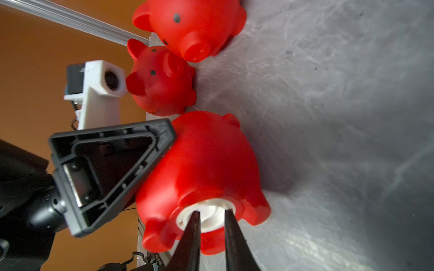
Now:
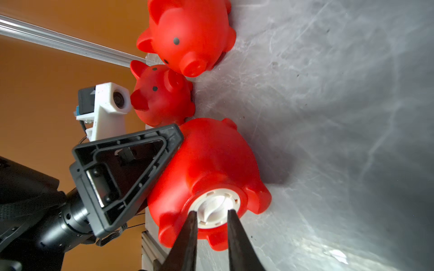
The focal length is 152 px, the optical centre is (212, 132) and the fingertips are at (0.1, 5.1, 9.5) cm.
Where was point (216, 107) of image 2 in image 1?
[219, 97]
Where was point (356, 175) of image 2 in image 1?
[376, 195]
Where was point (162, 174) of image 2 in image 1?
[150, 174]
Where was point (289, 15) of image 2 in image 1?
out of view
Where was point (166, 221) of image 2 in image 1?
[152, 227]
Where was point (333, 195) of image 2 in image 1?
[344, 213]
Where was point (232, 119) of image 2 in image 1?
[235, 113]
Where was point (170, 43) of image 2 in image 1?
[170, 21]
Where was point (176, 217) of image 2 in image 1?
[163, 224]
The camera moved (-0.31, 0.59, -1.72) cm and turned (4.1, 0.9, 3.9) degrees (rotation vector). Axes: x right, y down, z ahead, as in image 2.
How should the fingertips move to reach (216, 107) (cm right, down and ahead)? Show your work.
Same point in image 1: (219, 97)
Lens distortion: small
Corrected for the turn = (219, 97) rotated by (-4.1, -0.9, -3.9) degrees = (215, 108)
Shift in x = 215 - 216 = -1 px, too small to triangulate
Depth by eye ≈ 23.7 cm
Right of the camera ≈ 0.7 cm
Down from the camera ≈ -3.7 cm
Offset = (right, down, depth) - fingertips = (0.7, -3.7, 23.7) - (0.1, 5.1, 9.5) = (0.6, -8.8, 14.2) cm
Is that point where the fingertips would close? no
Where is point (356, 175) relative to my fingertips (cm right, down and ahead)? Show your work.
Same point in image 1: (376, 195)
Lens distortion: small
Corrected for the turn = (376, 195) rotated by (-4.1, -0.9, -3.9) degrees = (380, 195)
Shift in x = 380 - 356 = 24 px
Pixels from centre = 380 - 212 = 168 px
Depth = (focal length * move right - pixels from centre * move ahead) / shift = (152 * (-0.31) - 168 * (-1.72)) / 24 = (-47.12 - (-288.96)) / 24 = 241.84 / 24 = 10.1 cm
Right of the camera ≈ 9.6 cm
Down from the camera ≈ 2.7 cm
Offset = (right, down, depth) - fingertips = (9.6, 2.7, 10.1) - (0.1, 5.1, 9.5) = (9.5, -2.4, 0.6) cm
Is that point where the fingertips would close? no
